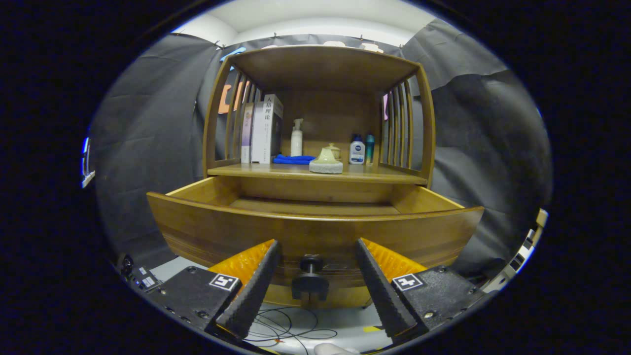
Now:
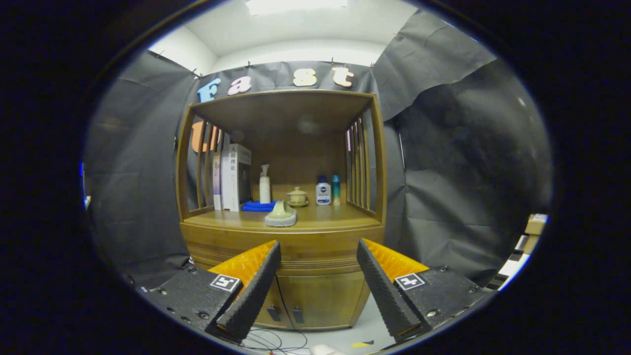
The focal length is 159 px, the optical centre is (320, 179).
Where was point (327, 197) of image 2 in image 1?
[361, 156]
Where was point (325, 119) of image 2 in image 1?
[366, 79]
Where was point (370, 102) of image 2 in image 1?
[417, 70]
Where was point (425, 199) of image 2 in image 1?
[449, 175]
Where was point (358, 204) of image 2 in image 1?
[396, 164]
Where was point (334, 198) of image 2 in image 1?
[367, 159]
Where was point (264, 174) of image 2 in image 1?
[297, 128]
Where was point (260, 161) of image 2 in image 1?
[293, 116]
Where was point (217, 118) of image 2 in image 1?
[253, 70]
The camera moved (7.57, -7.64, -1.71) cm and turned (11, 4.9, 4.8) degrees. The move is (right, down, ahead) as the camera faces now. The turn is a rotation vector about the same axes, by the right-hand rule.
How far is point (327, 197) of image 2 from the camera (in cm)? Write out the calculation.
In image 1: (361, 156)
Lens distortion: small
With the camera's turn undone = (361, 156) rotated by (-11, -4.9, -4.8) degrees = (346, 184)
Parallax in x = 346 - 327 = 19 px
Pixels from centre = 346 - 320 = 26 px
Depth = (focal length × move right - pixels from centre × move ahead) / parallax = (159 × 7.57 - 26 × (-1.71)) / 19 = (1203.63 - (-44.46)) / 19 = 1248.09 / 19 = 65.7 cm
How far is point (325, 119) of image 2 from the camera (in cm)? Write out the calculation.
In image 1: (366, 79)
Lens distortion: too large to triangulate
Depth by eye ≈ 54.2 cm
